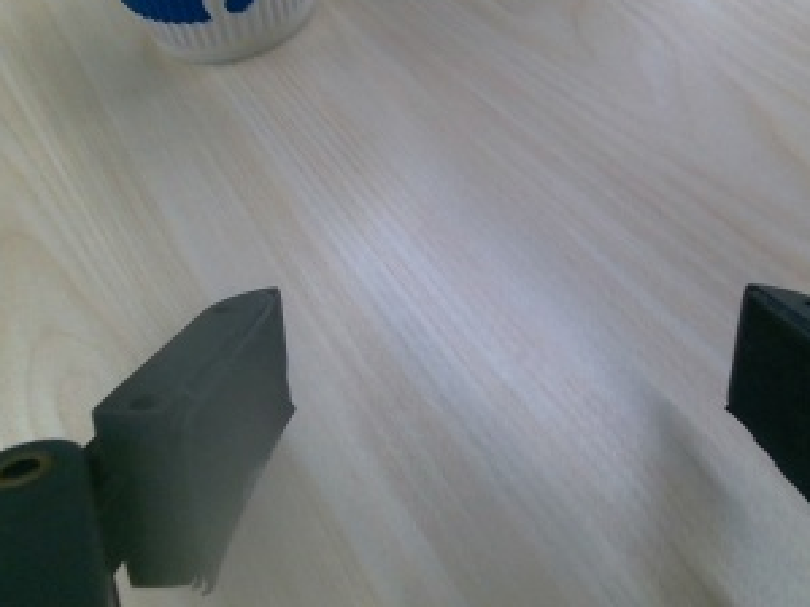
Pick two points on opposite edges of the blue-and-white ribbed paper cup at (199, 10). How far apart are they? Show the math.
Actual size ≈ 5.3 cm
Edges: (130, 10), (311, 10)
Apparent size = 311 - 130 = 181 px
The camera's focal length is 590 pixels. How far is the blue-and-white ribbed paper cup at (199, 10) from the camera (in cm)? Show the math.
Distance = focal length × actual size / apparent size = 590 × 5.3 / 181 = 17.3 cm
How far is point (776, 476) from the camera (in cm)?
11.6
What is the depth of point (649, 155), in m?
0.157
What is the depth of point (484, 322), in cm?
13.6
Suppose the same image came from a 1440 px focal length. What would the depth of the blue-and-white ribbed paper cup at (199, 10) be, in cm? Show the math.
Distance = focal length × actual size / apparent size = 1440 × 5.3 / 181 = 42.2 cm
